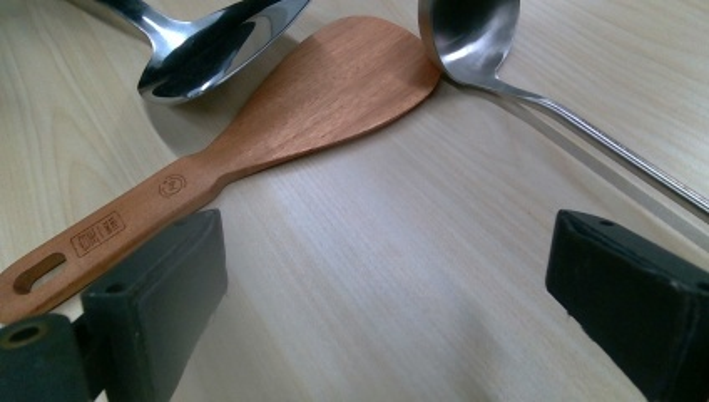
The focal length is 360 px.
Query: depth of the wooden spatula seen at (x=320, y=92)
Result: 18.3 centimetres.
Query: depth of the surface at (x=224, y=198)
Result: 16.1 centimetres.
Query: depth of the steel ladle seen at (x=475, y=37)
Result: 18.6 centimetres.
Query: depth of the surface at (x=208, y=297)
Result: 8.5 centimetres.
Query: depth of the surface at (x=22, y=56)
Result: 21.6 centimetres.
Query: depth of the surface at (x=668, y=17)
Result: 21.1 centimetres.
